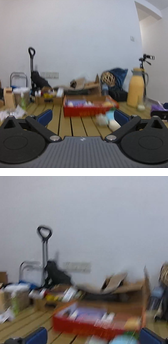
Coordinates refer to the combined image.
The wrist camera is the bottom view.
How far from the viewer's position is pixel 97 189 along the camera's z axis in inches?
52.07

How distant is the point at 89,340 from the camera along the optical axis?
15.54 inches

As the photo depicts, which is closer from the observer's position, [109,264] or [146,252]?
[146,252]

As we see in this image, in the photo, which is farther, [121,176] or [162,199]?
[121,176]

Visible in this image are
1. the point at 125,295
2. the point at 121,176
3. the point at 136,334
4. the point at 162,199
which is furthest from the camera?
the point at 121,176

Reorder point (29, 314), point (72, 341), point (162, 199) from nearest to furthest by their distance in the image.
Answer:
point (72, 341) < point (29, 314) < point (162, 199)

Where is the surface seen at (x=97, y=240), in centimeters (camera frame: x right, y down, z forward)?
(11.2, -16.4, 131.8)

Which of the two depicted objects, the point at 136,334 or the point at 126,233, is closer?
the point at 136,334

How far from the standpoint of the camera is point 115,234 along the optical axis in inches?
50.01

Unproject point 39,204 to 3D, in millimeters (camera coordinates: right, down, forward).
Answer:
(-454, -578, 1505)

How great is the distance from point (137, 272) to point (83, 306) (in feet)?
2.047

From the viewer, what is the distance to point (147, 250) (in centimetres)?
118.5

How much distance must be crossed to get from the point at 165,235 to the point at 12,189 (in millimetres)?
1709

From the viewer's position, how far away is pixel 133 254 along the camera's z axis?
122.0 centimetres

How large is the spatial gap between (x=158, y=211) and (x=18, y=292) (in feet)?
3.845

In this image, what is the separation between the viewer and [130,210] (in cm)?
123.1

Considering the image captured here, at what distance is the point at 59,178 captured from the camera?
1.441 metres

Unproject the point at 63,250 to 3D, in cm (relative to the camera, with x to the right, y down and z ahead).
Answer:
(-18.5, -8.9, 141.8)

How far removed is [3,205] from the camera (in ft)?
5.474

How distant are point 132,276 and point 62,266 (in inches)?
24.42

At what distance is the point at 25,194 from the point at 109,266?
3.945 feet

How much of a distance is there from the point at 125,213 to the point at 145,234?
0.239 metres

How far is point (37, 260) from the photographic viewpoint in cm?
150.7
